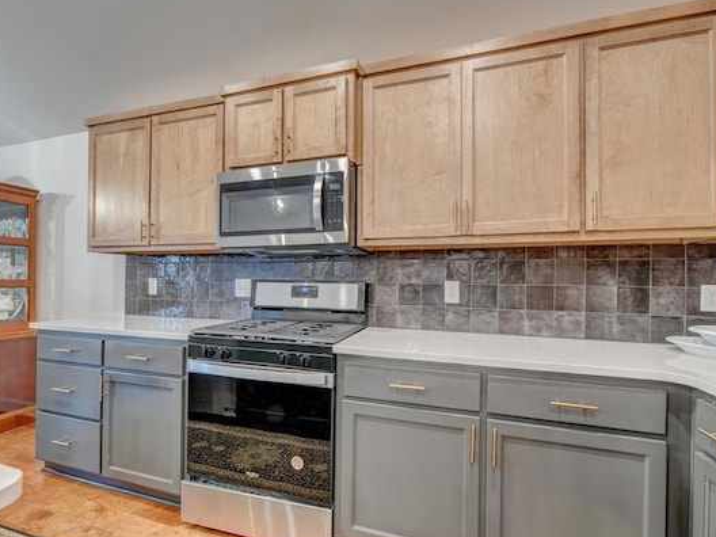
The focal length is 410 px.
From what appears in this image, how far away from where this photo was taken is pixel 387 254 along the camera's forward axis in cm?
234

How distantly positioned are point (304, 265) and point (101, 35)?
72.1 inches

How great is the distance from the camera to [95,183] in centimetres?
258

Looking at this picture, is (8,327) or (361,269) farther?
(8,327)

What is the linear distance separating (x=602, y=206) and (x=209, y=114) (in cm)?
206

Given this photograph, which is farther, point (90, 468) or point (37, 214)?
point (37, 214)

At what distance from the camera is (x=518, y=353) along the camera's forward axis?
1.62 m

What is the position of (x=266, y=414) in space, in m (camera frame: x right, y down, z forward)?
(-0.42, 0.66, 1.83)

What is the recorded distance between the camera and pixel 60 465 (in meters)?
2.33

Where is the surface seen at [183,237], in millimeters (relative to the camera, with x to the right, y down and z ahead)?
(-1040, -181, 2382)

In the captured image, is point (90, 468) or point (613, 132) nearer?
point (613, 132)

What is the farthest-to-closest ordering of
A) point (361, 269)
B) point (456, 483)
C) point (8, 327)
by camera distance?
1. point (8, 327)
2. point (361, 269)
3. point (456, 483)

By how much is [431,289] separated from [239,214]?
1.13m

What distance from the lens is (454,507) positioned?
157 cm

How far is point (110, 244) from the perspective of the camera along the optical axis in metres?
2.56

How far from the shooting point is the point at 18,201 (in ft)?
10.4

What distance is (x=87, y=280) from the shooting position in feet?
10.4

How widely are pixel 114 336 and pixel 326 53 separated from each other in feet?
6.41

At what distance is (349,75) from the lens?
2019 mm

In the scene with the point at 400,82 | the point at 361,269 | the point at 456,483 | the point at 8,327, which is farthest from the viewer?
the point at 8,327

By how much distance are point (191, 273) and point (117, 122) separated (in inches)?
41.6

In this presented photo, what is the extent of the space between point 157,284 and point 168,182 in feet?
2.73

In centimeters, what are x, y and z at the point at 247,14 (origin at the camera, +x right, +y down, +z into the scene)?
(-59, -134, 215)
